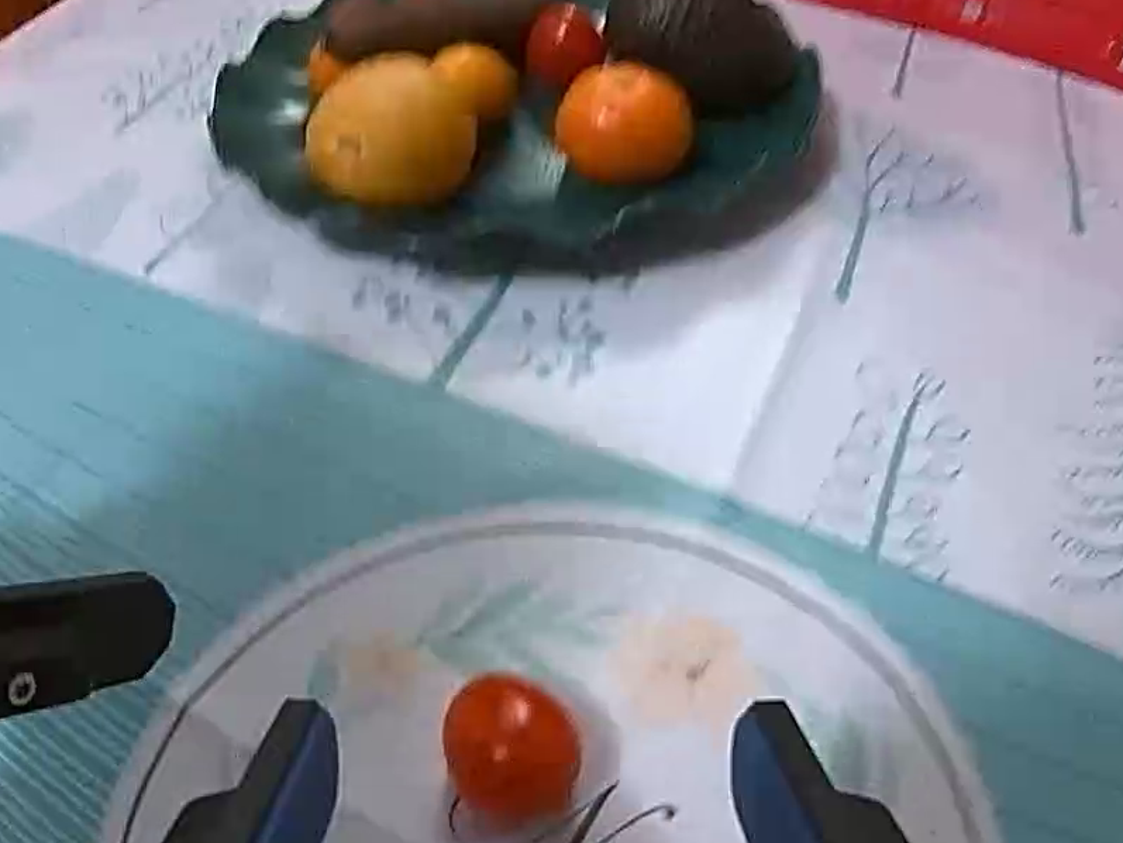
**Question:** How far should the jaws open to grab the small red tomato located at [510, 740]? In mm, please. A rough figure will do.
**Answer:** roughly 26 mm

